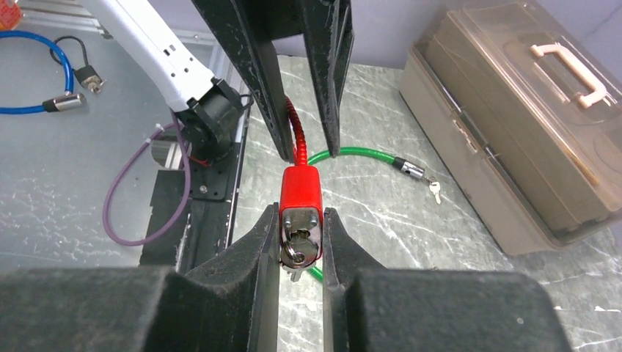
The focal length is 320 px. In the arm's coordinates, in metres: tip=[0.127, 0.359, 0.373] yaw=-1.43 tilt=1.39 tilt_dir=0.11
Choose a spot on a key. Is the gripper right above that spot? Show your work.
Key: at (297, 253)
Where the gripper would land: (304, 214)
Gap right in the picture ≈ -0.003 m
Gap up in the picture ≈ -0.023 m
Picture right, in the arm's axes = (cos(yaw), sin(yaw)) = (cos(-1.43), sin(-1.43)) = (0.140, -0.990)
Picture up, in the arm's axes = (-sin(yaw), cos(yaw)) = (0.990, 0.140)
Move = gap right * picture right + gap up * picture up = -0.003 * (0.140, -0.990) + (-0.023) * (0.990, 0.140) = (-0.023, 0.000) m
Goal = tip + move = (0.127, 0.359) + (-0.023, 0.000) = (0.104, 0.359) m
Length of the move = sqrt((-0.023)^2 + 0.000^2) = 0.023 m
Lined up (within 0.02 m)? 0.023 >= 0.02, so no
